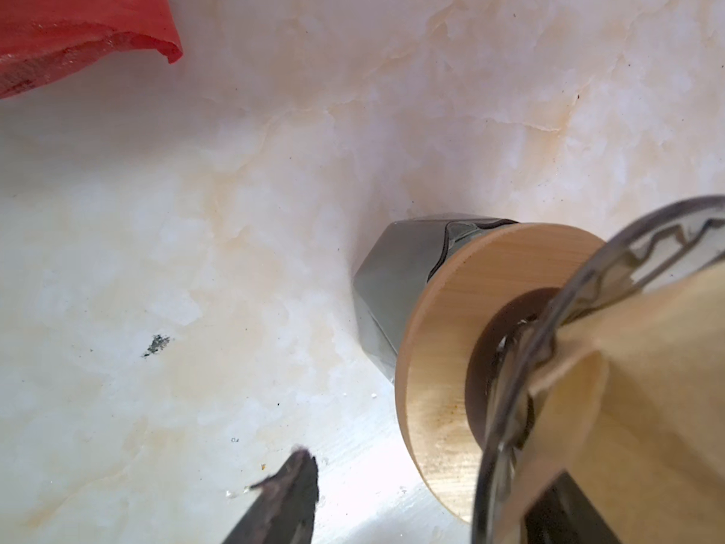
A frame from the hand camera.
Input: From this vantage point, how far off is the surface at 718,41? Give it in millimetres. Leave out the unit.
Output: 257
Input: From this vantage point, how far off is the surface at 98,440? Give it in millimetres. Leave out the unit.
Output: 211
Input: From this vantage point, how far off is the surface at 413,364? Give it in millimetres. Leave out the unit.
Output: 119
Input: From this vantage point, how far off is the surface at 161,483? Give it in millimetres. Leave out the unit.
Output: 218
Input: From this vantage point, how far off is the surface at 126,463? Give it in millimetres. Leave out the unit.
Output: 214
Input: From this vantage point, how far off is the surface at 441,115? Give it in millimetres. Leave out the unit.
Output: 225
